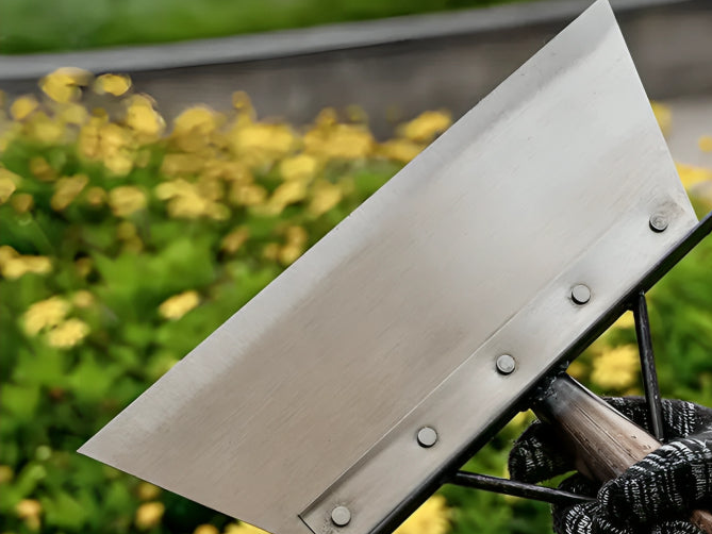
> Give the depth of the metal bracket rod @ (648, 366) relative to the camera. Answer in mm.
707 millimetres
> The stainless steel blade @ (421, 309) — depth? Answer in mm.
691 millimetres
> Looking at this photo, what's the depth of the wooden handle? Answer in mm.
702 millimetres
